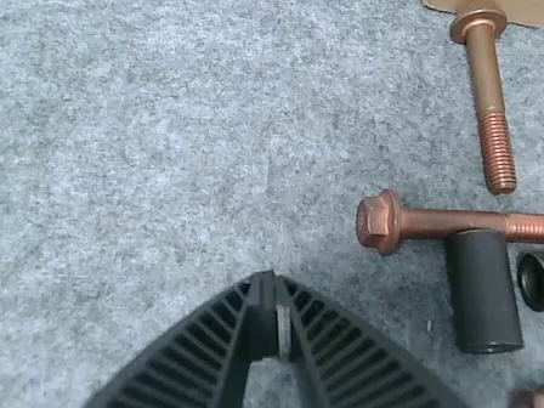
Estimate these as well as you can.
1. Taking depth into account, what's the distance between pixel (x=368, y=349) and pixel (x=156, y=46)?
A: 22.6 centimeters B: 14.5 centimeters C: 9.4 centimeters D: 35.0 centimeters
B
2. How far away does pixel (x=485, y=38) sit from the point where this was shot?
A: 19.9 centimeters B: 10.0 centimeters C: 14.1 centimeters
A
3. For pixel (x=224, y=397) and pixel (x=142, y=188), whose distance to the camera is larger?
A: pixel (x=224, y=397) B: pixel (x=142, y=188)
B
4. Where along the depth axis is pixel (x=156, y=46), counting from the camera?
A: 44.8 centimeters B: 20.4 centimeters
B
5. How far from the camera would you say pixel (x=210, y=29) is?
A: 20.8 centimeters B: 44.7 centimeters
A
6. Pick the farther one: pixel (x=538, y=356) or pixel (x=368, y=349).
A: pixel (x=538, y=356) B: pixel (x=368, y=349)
A
